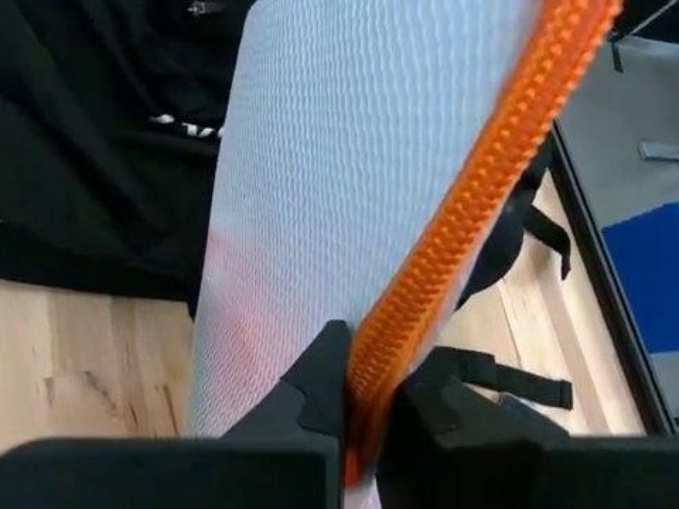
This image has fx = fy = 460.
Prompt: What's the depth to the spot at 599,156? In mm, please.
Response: 2241

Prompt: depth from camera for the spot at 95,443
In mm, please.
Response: 33

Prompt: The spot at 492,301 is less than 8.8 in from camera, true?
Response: No

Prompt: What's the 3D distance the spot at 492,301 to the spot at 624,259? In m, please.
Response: 1.243

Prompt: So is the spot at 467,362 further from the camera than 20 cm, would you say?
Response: Yes

